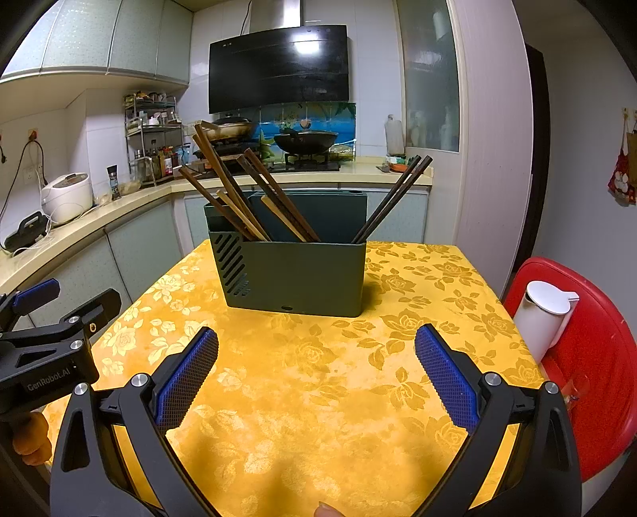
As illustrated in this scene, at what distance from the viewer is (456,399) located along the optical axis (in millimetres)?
63

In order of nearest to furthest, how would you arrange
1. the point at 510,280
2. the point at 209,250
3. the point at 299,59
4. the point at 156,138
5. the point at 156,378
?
the point at 156,378
the point at 209,250
the point at 510,280
the point at 299,59
the point at 156,138

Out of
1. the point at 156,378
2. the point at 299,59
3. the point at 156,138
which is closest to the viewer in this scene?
the point at 156,378

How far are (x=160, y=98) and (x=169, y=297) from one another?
147.7 centimetres

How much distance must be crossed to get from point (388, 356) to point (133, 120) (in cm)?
159.0

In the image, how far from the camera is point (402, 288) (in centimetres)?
39.8

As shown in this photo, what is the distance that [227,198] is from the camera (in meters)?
0.262

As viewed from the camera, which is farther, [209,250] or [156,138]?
[156,138]

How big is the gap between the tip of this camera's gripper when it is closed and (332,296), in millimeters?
200

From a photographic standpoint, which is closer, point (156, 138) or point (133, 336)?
point (133, 336)

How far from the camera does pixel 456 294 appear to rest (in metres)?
0.371

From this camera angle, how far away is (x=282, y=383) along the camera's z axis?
0.243 metres

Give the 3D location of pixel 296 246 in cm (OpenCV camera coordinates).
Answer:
(-2.5, -1.8, 29.9)

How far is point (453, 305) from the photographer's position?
346 millimetres

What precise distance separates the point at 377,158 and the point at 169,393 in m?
1.558

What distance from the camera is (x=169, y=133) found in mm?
1286

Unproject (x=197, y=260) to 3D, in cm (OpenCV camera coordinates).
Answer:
(-27.1, -0.2, 51.5)

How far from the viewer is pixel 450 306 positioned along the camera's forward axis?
346mm

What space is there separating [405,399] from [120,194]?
56.73 inches

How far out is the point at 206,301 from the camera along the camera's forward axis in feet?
1.249

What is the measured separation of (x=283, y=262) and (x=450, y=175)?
0.710 metres

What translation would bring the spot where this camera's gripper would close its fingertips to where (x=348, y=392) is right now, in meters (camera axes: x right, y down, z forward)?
(0.032, 0.102, 0.101)

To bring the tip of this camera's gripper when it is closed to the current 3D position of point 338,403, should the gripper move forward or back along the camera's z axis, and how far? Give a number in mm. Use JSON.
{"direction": "forward", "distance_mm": 89}

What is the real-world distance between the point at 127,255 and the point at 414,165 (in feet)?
3.300

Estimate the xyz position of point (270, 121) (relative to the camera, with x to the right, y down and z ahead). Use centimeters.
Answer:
(-28.6, -87.2, 134.1)

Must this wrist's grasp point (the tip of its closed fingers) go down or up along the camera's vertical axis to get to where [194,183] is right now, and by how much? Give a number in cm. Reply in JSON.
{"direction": "up", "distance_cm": 12.8}

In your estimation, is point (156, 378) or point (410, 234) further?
point (410, 234)
